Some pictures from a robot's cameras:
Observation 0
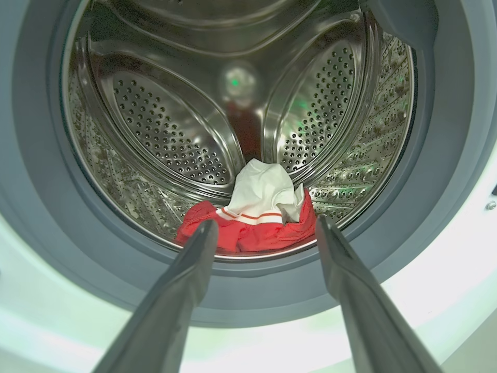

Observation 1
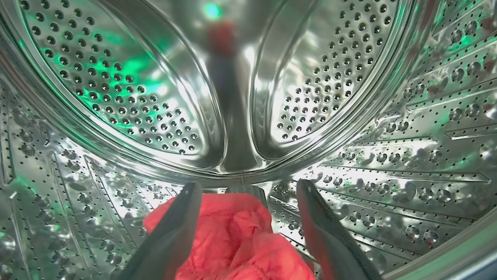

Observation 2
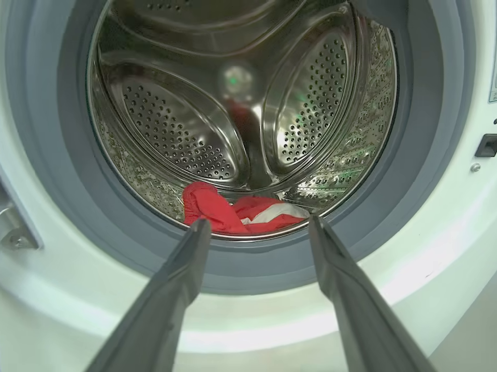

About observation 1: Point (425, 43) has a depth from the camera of 281 millimeters.
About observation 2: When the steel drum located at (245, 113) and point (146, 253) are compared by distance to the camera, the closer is point (146, 253).
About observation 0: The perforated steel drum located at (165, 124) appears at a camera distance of 477 millimeters.
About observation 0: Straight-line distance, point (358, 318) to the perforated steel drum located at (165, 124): 472 millimeters.
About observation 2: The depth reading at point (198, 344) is 285 millimeters.
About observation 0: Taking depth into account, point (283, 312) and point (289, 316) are 10 millimeters apart.
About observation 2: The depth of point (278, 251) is 292 millimeters.
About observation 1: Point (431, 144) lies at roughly 255 millimeters from the camera.
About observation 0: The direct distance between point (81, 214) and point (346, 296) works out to 203 millimeters.
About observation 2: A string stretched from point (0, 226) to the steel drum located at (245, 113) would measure 398 millimeters.
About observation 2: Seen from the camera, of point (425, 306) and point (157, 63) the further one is point (157, 63).
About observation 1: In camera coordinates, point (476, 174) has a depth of 207 millimeters.
